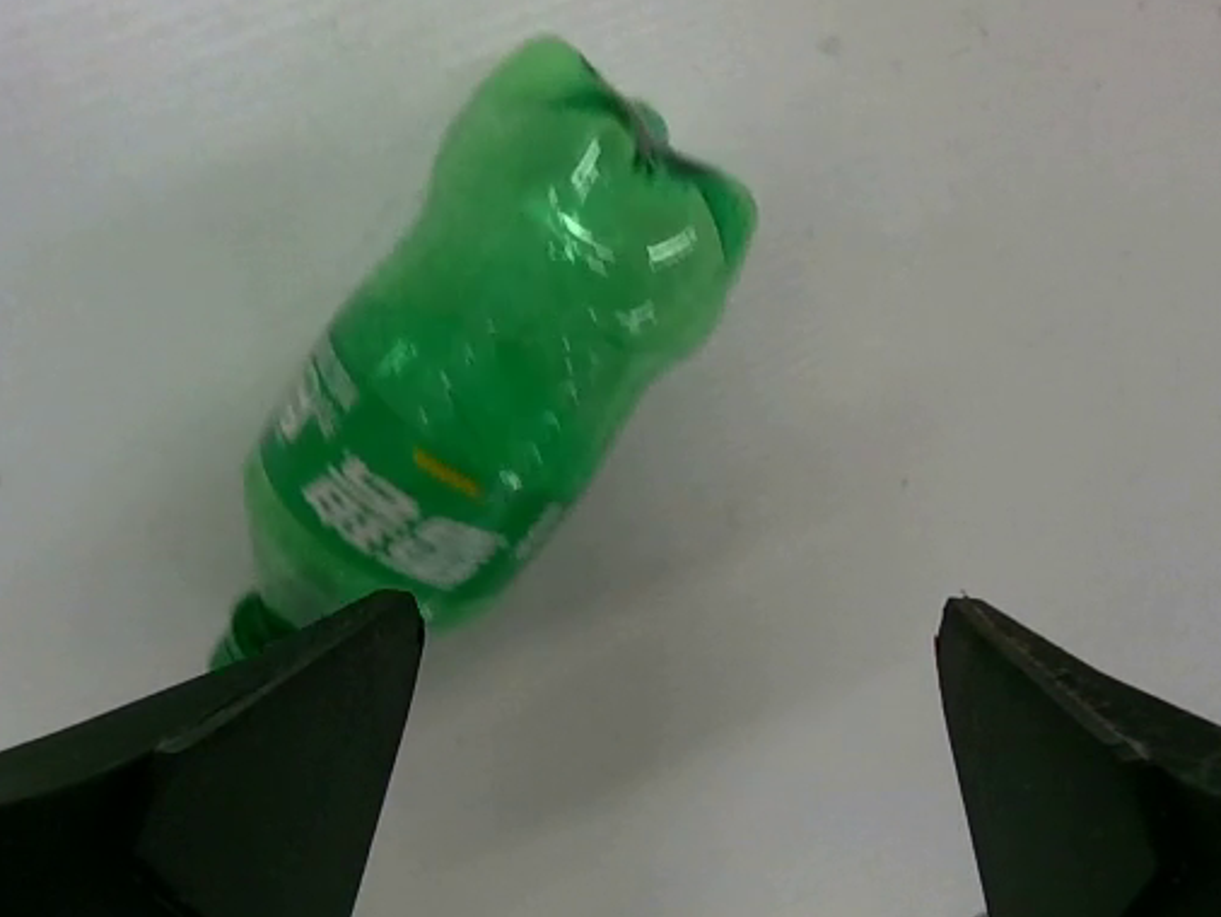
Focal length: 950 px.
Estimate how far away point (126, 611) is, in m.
0.223
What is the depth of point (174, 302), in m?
0.202
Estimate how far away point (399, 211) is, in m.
0.209
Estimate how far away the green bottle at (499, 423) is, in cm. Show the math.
Actual size ≈ 5.7 cm
Edge pixels: (333, 320), (589, 479)
Apparent size = √((589 - 333)² + (479 - 320)²) = 301 px
Distance from the camera = focal length × actual size / apparent size = 950 × 5.7 / 301 = 18.0 cm
